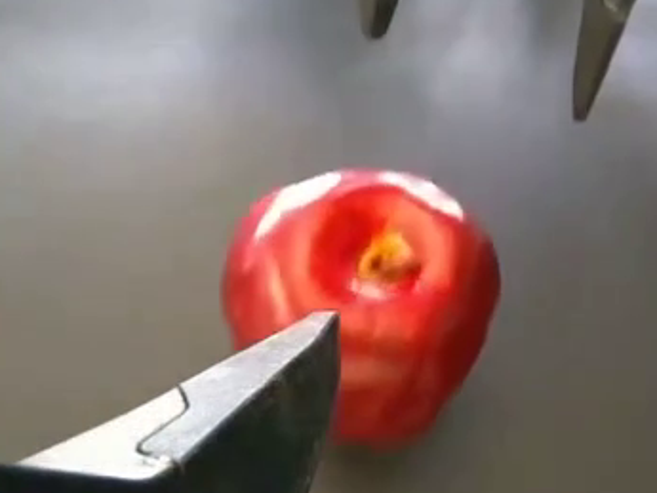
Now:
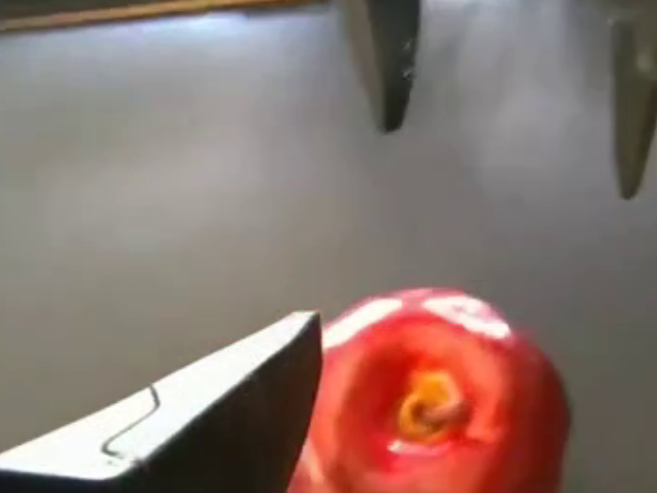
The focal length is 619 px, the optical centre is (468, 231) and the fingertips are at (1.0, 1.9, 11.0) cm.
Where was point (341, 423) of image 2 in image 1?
[309, 260]
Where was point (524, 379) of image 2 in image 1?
[468, 251]
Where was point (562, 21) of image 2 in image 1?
out of view
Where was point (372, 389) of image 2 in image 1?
[336, 239]
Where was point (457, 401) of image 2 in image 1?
[410, 259]
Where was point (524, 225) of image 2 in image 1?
[468, 144]
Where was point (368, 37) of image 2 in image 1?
out of view
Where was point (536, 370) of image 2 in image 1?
[478, 246]
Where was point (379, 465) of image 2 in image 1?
[338, 297]
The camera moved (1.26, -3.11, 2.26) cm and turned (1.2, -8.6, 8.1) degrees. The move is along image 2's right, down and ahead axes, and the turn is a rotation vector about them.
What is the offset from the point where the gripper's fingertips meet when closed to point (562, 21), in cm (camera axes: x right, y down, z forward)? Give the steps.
In image 1: out of view, so can't triangulate
Depth by eye ≈ 31.7 cm
Right of the camera = (x - centre x) × depth / focal length = (562 - 468) × 31.7 / 619 = 4.8 cm
Down from the camera = (y - centre y) × depth / focal length = (21 - 231) × 31.7 / 619 = -10.8 cm
Offset = (right, down, depth) - fingertips = (4.8, -10.8, 31.7) - (1.0, 1.9, 11.0) = (3.8, -12.7, 20.7) cm
Would the fingertips close on that exact spot? no
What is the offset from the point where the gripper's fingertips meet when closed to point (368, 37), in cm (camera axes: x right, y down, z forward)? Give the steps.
In image 1: out of view, so can't triangulate
Depth by eye ≈ 18.2 cm
Right of the camera = (x - centre x) × depth / focal length = (368 - 468) × 18.2 / 619 = -2.9 cm
Down from the camera = (y - centre y) × depth / focal length = (37 - 231) × 18.2 / 619 = -5.7 cm
Offset = (right, down, depth) - fingertips = (-2.9, -5.7, 18.2) - (1.0, 1.9, 11.0) = (-3.9, -7.6, 7.2) cm
Would the fingertips close on that exact spot? no
